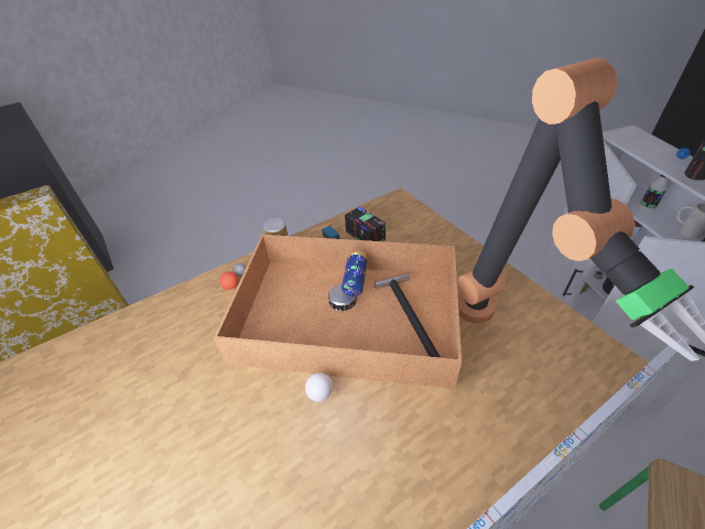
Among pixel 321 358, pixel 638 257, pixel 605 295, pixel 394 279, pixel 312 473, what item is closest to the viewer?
pixel 638 257

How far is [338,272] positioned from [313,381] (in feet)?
1.42

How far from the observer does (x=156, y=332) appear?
116.3cm

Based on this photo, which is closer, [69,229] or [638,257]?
[638,257]

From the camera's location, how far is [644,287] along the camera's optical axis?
633 mm

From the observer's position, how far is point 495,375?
1019 millimetres

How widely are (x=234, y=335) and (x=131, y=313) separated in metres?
0.37

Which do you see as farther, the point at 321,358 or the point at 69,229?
the point at 69,229

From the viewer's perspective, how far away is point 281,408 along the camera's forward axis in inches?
38.59

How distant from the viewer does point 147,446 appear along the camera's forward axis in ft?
3.04

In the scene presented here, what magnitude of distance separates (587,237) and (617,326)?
3.334 ft

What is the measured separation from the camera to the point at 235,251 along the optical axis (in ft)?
9.25

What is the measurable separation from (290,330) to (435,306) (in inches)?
16.90

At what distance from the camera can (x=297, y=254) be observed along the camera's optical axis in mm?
1303

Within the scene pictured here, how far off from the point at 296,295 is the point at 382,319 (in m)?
0.28

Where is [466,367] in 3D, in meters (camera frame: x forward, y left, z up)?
(1.038, -0.295, -0.267)

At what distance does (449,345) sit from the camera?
3.559 feet

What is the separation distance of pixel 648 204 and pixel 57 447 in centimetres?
208.3

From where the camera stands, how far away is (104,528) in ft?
2.67

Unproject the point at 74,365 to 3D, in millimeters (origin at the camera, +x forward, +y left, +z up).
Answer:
(1094, 759, -275)

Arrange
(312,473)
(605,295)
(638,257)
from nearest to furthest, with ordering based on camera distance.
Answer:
(638,257), (312,473), (605,295)

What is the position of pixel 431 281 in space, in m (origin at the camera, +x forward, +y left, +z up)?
(1.256, -0.247, -0.053)

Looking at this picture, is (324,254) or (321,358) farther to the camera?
(324,254)
